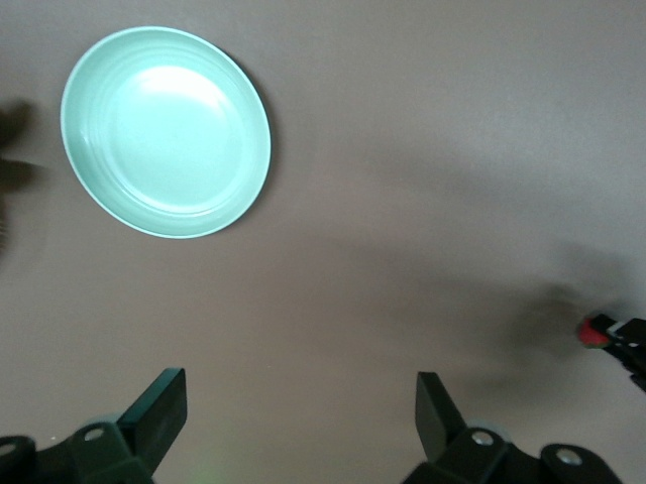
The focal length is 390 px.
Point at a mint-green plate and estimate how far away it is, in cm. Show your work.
Position in the image: (165, 126)
Endpoints: (165, 27), (165, 236)
Apparent span = 236 - 27 = 209 px
True span ~ 19.7 cm
Distance from the camera = focal length * true span / apparent span = 390 * 19.7 / 209 = 36.8 cm
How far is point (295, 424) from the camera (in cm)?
54.0
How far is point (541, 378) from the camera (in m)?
0.525
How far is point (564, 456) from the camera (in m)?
0.095
